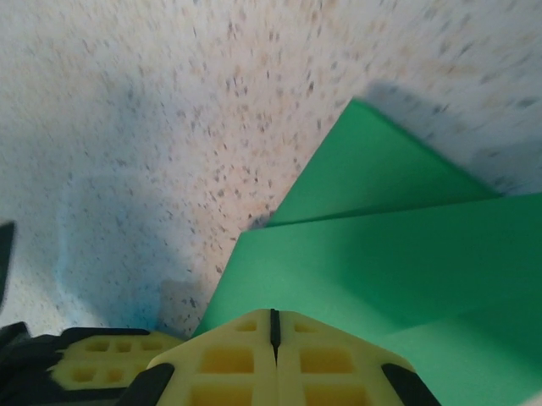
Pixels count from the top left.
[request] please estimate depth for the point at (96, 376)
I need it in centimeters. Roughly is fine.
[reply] 13 centimeters
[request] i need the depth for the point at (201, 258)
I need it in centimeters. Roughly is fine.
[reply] 16 centimeters
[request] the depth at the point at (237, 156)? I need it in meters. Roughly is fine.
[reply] 0.14 meters
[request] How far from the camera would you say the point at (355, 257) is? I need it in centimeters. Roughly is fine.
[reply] 11 centimeters
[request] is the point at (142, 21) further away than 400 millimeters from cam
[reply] No
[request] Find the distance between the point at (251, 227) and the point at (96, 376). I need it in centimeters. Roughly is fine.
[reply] 8 centimeters
